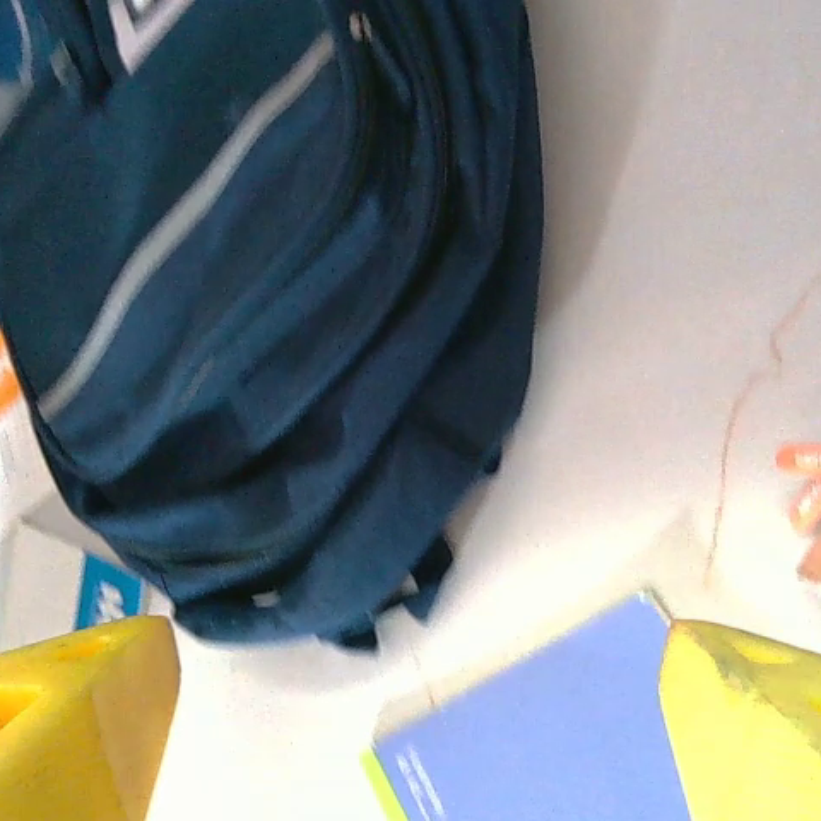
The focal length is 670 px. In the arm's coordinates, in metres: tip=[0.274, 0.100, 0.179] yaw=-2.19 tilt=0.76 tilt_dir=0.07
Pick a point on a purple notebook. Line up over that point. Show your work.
Purple notebook: at (551, 744)
Where the gripper would land: (661, 544)
Gap right in the picture ≈ -0.041 m
Gap up in the picture ≈ -0.076 m
Picture right, in the arm's axes = (cos(yaw), sin(yaw)) = (cos(-2.19), sin(-2.19)) = (-0.580, -0.814)
Picture up, in the arm's axes = (-sin(yaw), cos(yaw)) = (0.814, -0.580)
Move = gap right · picture right + gap up · picture up = -0.041 · (-0.580, -0.814) + (-0.076) · (0.814, -0.580) = (-0.038, 0.077) m
Target = tip + move = (0.274, 0.100) + (-0.038, 0.077) = (0.236, 0.177) m
Length of the move = √((-0.038)² + 0.077²) = 0.086 m
Lined up to begin with (within 0.02 m)? 0.086 ≥ 0.02, so no
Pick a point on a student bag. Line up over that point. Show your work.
Student bag: at (260, 291)
Where the gripper would land: (661, 544)
Gap right in the picture ≈ -0.127 m
Gap up in the picture ≈ 0.091 m
Picture right, in the arm's axes = (cos(yaw), sin(yaw)) = (cos(-2.19), sin(-2.19)) = (-0.580, -0.814)
Picture up, in the arm's axes = (-sin(yaw), cos(yaw)) = (0.814, -0.580)
Move = gap right · picture right + gap up · picture up = -0.127 · (-0.580, -0.814) + 0.091 · (0.814, -0.580) = (0.148, 0.051) m
Target = tip + move = (0.274, 0.100) + (0.148, 0.051) = (0.422, 0.151) m
Length of the move = √(0.148² + 0.051²) = 0.157 m
Lined up to begin with (within 0.02 m)? 0.157 ≥ 0.02, so no
